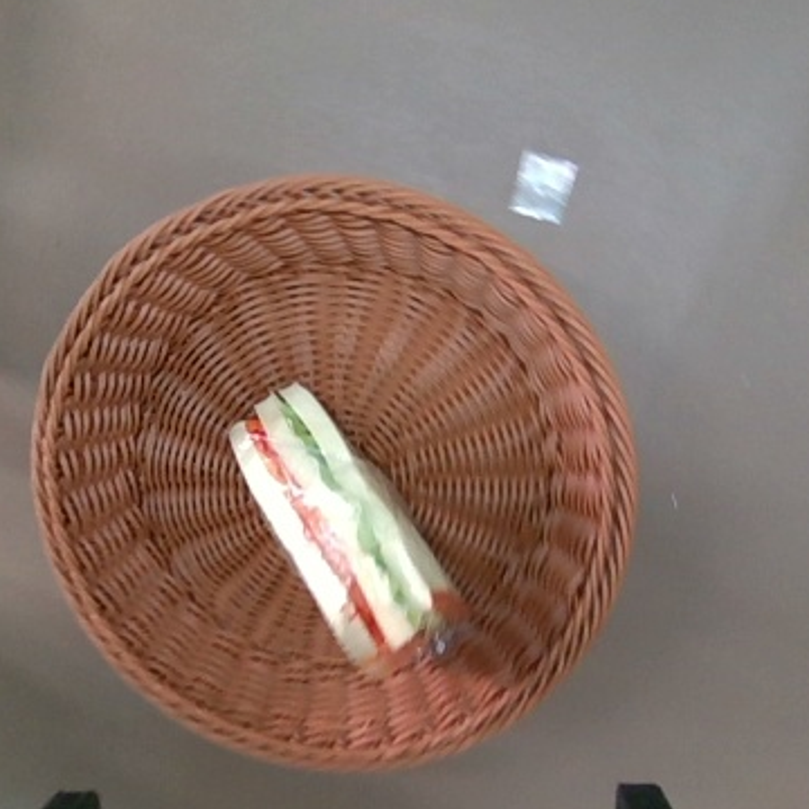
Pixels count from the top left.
* **the round reddish-brown wicker basket at x=459, y=367 width across:** 29 cm.
* **the round reddish-brown wicker basket at x=459, y=367 depth estimate:** 45 cm.
